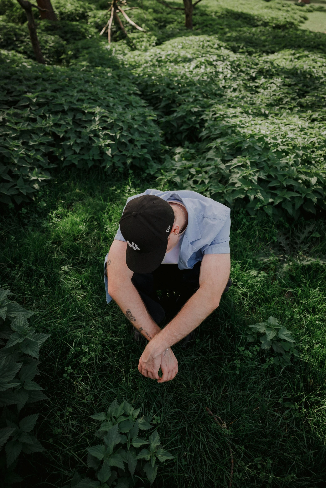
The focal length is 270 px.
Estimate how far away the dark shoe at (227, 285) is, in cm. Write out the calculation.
Edges: (229, 277), (223, 293)
Actual span across the line of sight ≈ 12.6 cm
Apparent span = √((229 − 223)² + (293 − 277)²) = 17 px
Depth = focal length × actual span ÷ apparent span = 270 × 12.6 ÷ 17 = 200.1 cm
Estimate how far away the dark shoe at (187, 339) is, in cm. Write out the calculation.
Edges: (180, 346), (194, 332)
Actual span across the line of sight ≈ 15.3 cm
Apparent span = √((194 − 180)² + (346 − 332)²) = 20 px
Depth = focal length × actual span ÷ apparent span = 270 × 15.3 ÷ 20 = 206.6 cm
